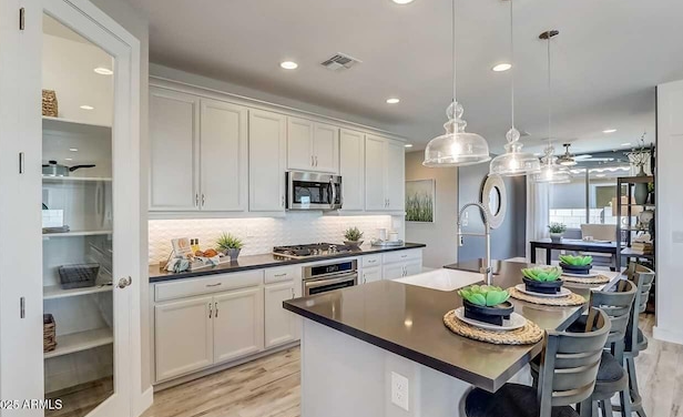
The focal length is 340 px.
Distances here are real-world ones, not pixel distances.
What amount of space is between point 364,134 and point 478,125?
81.5 inches

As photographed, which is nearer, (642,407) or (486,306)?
(486,306)

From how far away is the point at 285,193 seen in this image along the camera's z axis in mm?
3766

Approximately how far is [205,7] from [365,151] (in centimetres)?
277

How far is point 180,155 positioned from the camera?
3003 millimetres

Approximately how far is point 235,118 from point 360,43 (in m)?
1.46

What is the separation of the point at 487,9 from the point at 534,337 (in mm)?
2006

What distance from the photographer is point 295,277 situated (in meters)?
3.47

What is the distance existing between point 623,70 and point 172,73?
14.2 feet

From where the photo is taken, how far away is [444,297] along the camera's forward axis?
6.61ft

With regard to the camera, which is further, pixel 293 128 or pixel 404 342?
pixel 293 128

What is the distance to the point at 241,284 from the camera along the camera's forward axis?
3082 mm

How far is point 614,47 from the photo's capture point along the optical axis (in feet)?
8.89

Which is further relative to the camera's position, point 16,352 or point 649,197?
point 649,197

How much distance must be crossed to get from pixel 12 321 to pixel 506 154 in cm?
318

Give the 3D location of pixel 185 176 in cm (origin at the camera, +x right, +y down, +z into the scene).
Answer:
(-140, -29, 303)

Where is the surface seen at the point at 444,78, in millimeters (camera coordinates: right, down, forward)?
(1041, -1321, 3381)

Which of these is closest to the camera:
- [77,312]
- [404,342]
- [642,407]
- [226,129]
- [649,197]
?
[404,342]

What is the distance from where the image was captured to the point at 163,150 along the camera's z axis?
2904mm

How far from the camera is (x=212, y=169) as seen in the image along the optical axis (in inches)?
126

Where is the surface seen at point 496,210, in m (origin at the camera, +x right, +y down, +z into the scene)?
(3.77, 0.04, 8.13)

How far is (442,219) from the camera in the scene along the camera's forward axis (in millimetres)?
7275

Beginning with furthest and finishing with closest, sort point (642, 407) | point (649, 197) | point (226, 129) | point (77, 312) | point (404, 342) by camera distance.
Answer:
point (649, 197), point (226, 129), point (642, 407), point (77, 312), point (404, 342)
